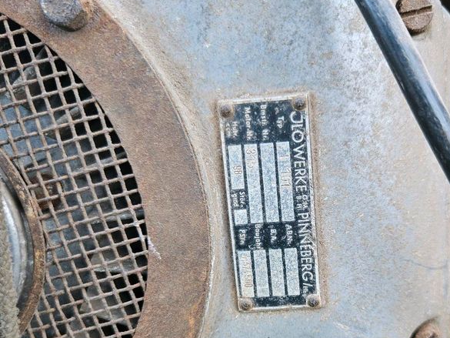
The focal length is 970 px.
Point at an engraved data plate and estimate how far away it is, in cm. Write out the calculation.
Pixel: (270, 202)
Opposite edges: (262, 100), (279, 306)
Size in pixels = sqrt((279 - 262)^2 + (306 - 100)^2) = 207 px
Physical size ≈ 6.6 cm
Depth = focal length * physical size / size in pixels = 970 * 6.6 / 207 = 30.9 cm
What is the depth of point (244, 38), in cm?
30.3
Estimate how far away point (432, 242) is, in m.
0.322
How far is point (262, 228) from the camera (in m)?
0.312
